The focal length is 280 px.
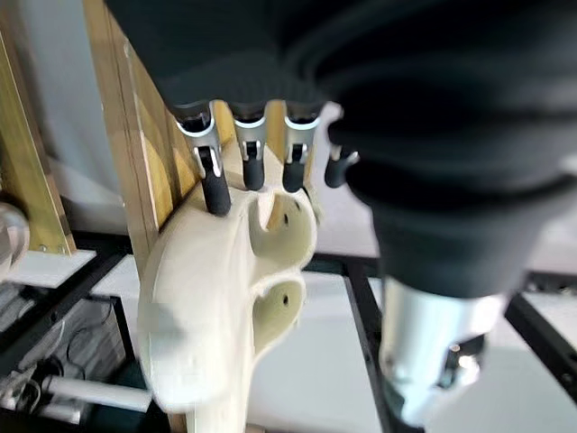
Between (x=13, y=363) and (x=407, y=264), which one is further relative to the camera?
(x=13, y=363)

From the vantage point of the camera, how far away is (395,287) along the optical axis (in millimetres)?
67

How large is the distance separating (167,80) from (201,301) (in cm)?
9.3

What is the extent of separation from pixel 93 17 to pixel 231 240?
9.6cm

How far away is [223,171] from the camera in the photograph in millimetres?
122

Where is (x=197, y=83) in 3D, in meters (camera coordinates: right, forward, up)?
(-0.023, 0.067, 0.037)

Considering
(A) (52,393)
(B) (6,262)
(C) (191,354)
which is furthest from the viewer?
(A) (52,393)

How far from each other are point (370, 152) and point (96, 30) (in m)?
0.102

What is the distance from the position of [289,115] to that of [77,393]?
1.249 m

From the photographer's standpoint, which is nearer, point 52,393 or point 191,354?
point 191,354

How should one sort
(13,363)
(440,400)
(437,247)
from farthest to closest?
(13,363) > (440,400) > (437,247)

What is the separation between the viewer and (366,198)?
6.1cm

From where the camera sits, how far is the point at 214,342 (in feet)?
0.421

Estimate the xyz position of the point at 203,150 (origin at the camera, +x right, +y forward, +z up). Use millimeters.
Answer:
(-34, 106, 32)

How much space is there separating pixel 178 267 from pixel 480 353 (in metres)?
0.117

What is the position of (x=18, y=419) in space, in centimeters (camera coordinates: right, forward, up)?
(-19.2, 18.8, -12.9)

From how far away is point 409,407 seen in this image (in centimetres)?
9.5

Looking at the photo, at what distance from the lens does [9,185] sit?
1.175 ft

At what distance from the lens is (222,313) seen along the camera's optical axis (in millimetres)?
131

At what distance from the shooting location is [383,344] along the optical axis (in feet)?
0.291

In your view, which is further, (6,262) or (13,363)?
(6,262)

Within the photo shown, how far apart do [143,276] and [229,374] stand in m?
0.065

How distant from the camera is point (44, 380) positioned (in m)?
0.960
